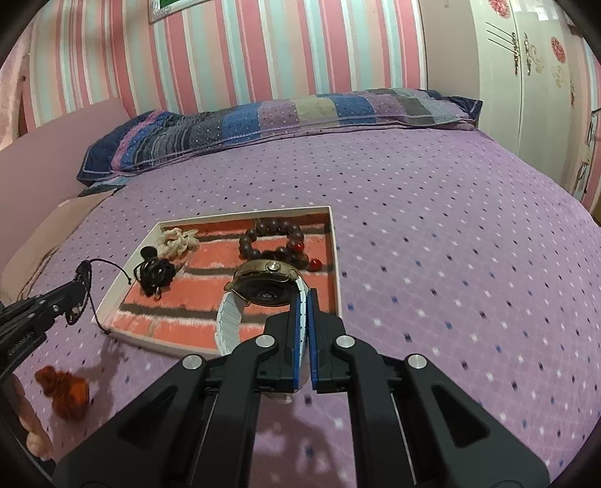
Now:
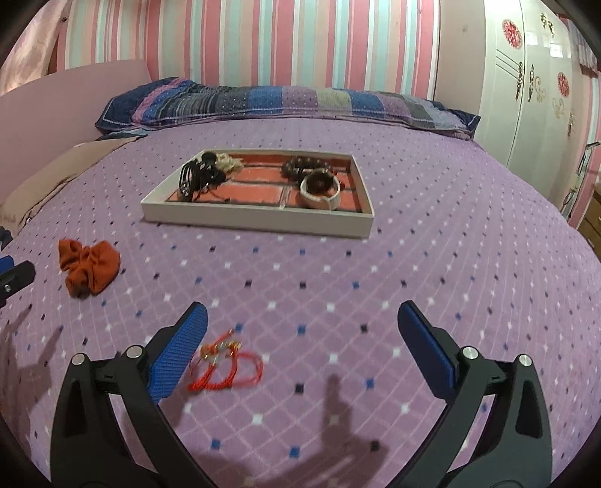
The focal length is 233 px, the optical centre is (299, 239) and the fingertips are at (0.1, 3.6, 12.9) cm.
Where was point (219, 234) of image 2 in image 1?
[167, 363]
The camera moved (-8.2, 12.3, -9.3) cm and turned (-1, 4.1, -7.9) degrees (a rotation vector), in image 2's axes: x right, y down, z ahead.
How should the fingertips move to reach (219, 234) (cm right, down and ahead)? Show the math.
In image 1: (167, 363)
Lens distortion: too large to triangulate
Depth: about 28.7 cm
Right of the camera: about -10.3 cm
Down from the camera: about -0.7 cm
Offset = (right, down, depth) - fingertips = (-10.3, -0.7, 28.7) - (0.1, 3.6, 12.9) = (-10.4, -4.3, 15.8) cm
Between the fingers? no
